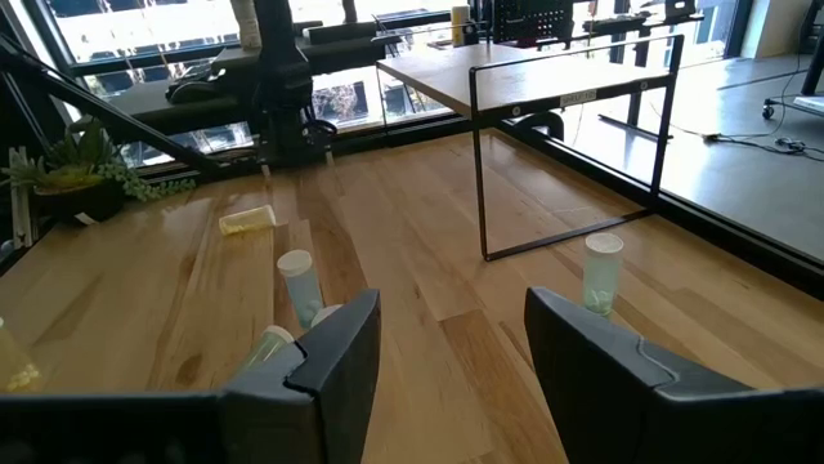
Give the depth of the white cap located at (296, 262) relative to the camera.
[1] 33.1 cm
[2] 59.9 cm
=> [1] 33.1 cm
In order to align with the white cap located at (296, 262), should the arm translate left or right?
[1] right
[2] left
=> [2] left
